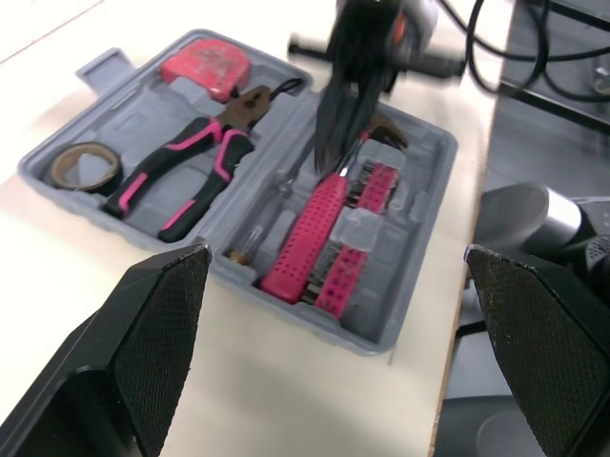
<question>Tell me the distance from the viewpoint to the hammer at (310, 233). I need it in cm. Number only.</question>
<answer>23.3</answer>
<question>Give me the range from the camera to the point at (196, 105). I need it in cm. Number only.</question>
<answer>28.4</answer>
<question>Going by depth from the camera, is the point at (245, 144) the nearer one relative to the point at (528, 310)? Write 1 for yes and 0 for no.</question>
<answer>0</answer>
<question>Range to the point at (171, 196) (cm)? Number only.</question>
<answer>24.0</answer>
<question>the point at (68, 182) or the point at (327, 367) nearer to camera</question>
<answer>point at (327, 367)</answer>
